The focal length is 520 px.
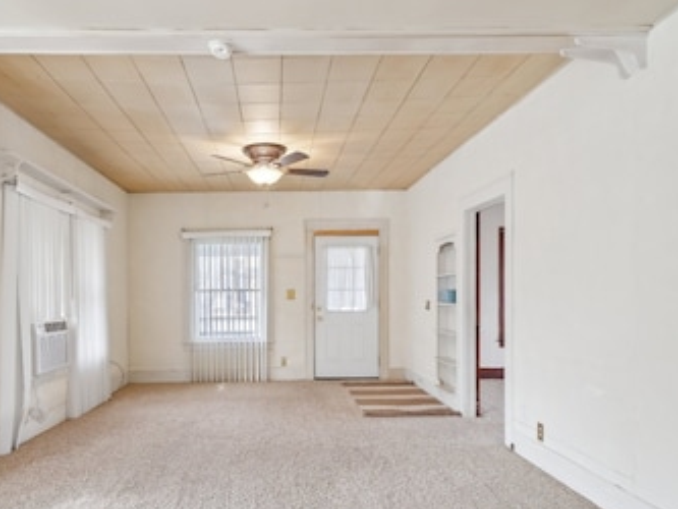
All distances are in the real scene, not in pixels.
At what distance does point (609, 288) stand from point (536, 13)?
147 centimetres

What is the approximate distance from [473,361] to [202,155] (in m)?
3.26

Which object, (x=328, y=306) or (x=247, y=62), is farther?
(x=328, y=306)

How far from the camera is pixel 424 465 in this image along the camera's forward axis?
3.58 m

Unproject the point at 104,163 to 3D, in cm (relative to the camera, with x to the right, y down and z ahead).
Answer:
(-248, -94, 530)

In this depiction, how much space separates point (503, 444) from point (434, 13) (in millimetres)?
3179

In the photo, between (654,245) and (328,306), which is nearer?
(654,245)

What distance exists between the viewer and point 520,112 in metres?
4.05

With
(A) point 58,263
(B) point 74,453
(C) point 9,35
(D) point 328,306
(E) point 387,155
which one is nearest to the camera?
(C) point 9,35

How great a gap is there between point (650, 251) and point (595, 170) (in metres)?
0.65

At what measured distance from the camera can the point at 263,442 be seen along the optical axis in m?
4.00

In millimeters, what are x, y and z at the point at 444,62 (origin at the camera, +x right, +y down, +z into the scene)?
(580, -1096, 3179)

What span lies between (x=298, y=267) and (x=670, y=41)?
5.03 meters

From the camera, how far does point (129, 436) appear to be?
13.4 ft

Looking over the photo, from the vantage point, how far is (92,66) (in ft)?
9.79

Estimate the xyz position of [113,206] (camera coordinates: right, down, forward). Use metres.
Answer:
(-2.78, -0.58, 6.15)

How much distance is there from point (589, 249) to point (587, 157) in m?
0.53

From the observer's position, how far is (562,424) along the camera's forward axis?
3423 mm

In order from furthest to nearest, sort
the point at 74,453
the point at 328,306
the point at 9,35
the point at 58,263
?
the point at 328,306, the point at 58,263, the point at 74,453, the point at 9,35

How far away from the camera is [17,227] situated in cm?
374

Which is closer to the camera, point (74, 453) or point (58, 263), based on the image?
point (74, 453)

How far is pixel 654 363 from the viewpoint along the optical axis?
2661 millimetres

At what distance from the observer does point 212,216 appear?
695 cm
